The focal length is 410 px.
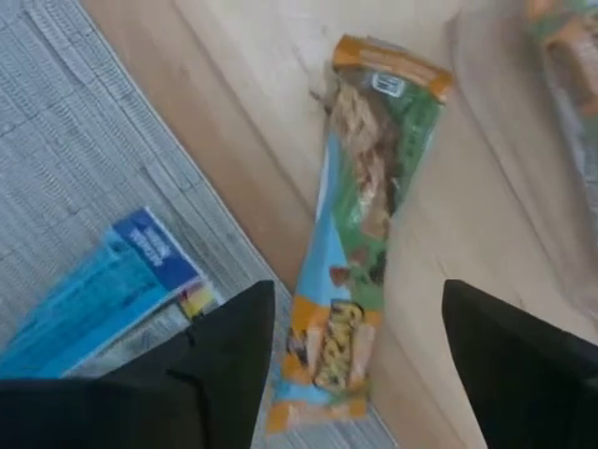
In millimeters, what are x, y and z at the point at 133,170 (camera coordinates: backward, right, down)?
(-139, -55, -18)

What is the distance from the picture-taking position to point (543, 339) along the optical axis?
6.9 centimetres

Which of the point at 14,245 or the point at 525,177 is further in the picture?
the point at 525,177

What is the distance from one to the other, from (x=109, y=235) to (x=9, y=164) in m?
0.037

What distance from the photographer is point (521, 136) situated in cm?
15.9

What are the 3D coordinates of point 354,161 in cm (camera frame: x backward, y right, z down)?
(-13.5, 1.9, -2.1)

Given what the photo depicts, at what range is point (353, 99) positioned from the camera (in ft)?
0.451

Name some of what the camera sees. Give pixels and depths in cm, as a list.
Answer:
- blue bar (109, 299): 12.7 cm
- orange-green-blue granola bar (358, 237): 13.6 cm

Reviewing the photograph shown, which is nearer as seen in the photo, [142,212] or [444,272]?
[142,212]

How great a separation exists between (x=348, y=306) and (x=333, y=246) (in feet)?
0.072

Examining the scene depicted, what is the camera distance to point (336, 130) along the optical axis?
0.455ft

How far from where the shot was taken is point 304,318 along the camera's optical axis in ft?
0.466

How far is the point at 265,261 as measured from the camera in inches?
5.97

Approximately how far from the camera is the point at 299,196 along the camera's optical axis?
0.151m

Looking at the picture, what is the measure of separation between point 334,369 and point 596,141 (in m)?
0.134

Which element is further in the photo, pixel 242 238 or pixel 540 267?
pixel 540 267

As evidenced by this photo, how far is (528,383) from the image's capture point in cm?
6.7

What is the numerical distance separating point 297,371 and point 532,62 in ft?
0.481
